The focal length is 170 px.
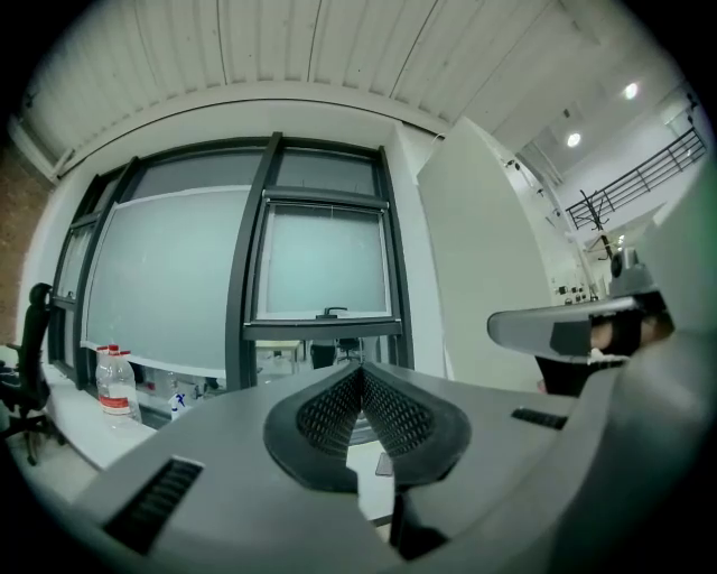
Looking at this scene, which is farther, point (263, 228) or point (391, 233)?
point (391, 233)

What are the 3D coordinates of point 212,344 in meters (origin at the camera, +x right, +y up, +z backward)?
(-0.777, -0.320, -0.701)

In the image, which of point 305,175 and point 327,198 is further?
point 305,175

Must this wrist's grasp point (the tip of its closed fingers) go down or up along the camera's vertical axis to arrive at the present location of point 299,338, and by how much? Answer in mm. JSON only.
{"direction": "down", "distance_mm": 215}

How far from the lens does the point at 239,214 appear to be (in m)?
0.908

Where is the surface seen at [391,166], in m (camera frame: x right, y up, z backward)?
(0.262, 0.954, -1.190)

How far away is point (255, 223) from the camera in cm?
85.1

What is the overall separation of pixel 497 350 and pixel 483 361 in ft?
0.231

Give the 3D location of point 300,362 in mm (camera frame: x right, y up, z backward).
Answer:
(-326, -439, -870)

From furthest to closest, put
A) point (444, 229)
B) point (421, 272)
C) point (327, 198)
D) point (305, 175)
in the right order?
1. point (305, 175)
2. point (327, 198)
3. point (421, 272)
4. point (444, 229)

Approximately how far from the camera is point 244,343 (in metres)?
0.724

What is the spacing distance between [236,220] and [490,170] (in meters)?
1.301

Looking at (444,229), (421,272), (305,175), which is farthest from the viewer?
(305,175)

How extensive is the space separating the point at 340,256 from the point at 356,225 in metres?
0.265

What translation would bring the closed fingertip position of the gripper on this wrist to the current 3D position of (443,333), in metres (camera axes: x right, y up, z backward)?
(0.349, -0.155, -0.550)

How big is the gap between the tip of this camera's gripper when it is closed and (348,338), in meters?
0.791

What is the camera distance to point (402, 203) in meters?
1.034

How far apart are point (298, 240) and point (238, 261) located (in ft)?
1.238

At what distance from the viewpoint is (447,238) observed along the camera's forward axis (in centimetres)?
64.5

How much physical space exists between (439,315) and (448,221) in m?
0.404

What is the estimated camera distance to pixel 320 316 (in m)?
0.877

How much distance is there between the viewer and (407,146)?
996mm

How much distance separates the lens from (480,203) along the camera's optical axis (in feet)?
1.559

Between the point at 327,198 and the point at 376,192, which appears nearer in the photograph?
the point at 327,198

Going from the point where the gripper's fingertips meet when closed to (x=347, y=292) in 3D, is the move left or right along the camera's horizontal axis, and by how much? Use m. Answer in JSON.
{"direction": "left", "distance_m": 0.075}

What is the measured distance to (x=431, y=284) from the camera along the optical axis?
2.464ft

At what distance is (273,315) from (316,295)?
0.260m
